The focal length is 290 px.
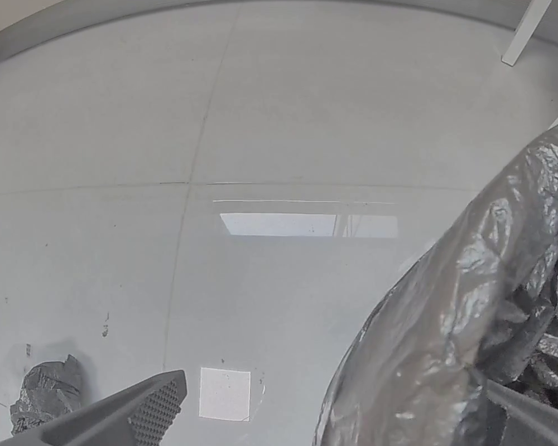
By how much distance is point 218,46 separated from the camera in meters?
0.469

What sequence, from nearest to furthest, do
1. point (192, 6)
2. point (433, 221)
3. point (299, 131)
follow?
point (433, 221)
point (299, 131)
point (192, 6)

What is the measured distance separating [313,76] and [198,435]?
490 millimetres

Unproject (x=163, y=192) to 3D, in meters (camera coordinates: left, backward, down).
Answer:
(0.147, -0.358, -0.039)

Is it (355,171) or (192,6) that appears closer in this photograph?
(355,171)

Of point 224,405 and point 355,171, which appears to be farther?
point 355,171

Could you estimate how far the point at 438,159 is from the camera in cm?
33.9

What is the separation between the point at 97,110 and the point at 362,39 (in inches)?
18.65

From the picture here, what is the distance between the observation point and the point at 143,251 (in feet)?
1.081

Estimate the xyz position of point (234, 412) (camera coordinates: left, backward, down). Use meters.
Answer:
(0.048, -0.250, 0.185)

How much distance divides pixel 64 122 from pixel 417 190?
1.903 feet

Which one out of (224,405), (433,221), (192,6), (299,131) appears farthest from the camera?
(192,6)

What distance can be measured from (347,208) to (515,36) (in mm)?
464

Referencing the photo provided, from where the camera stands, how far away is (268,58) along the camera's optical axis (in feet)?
1.451

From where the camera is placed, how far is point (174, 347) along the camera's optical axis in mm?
282

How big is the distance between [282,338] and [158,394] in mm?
213

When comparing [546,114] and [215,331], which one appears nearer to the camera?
[215,331]

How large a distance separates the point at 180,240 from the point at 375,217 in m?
0.226

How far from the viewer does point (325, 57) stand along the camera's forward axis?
17.03 inches

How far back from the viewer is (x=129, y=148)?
0.394m

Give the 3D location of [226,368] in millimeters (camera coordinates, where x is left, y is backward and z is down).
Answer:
(56, -268, 145)

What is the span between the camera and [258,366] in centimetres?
26.6

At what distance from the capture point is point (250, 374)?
0.866 feet
